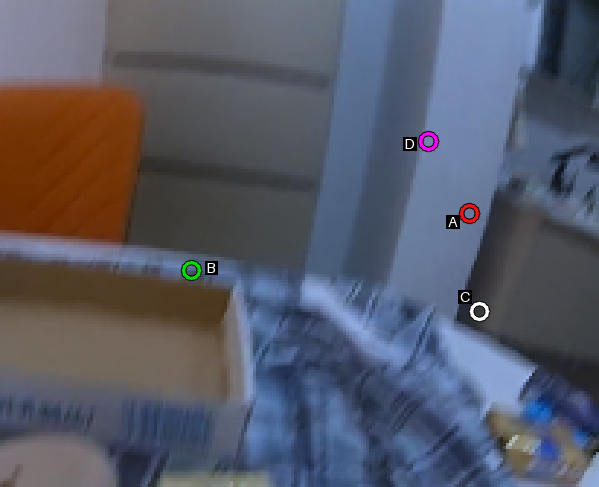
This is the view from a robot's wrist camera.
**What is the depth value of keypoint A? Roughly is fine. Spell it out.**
one hundred thirty-four centimetres

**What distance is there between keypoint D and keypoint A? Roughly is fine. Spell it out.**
twenty-two centimetres

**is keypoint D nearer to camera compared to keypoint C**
yes

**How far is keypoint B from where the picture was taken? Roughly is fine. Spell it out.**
fifty-three centimetres

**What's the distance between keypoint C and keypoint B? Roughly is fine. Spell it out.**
one hundred twenty-one centimetres

